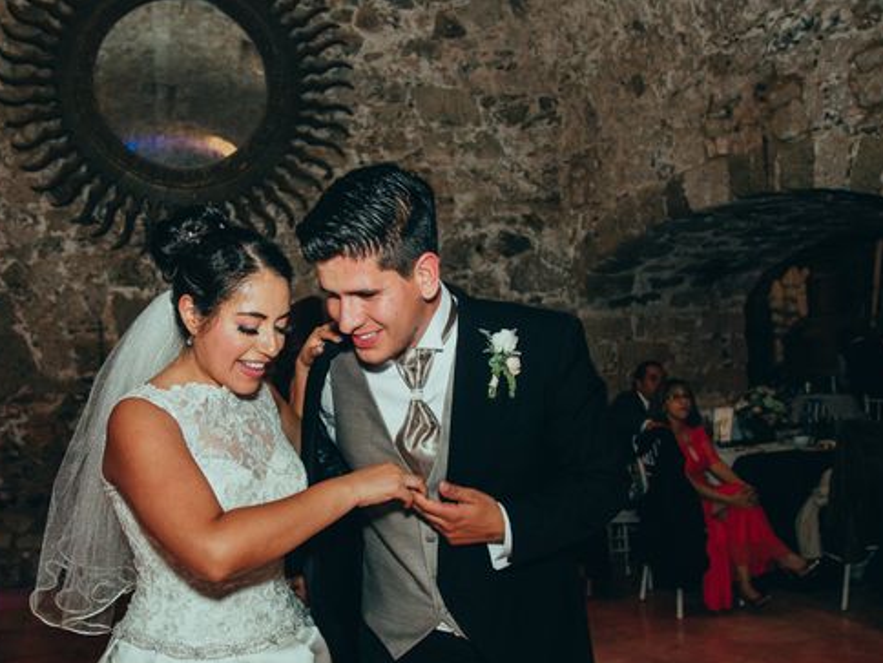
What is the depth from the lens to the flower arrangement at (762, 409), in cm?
485.2
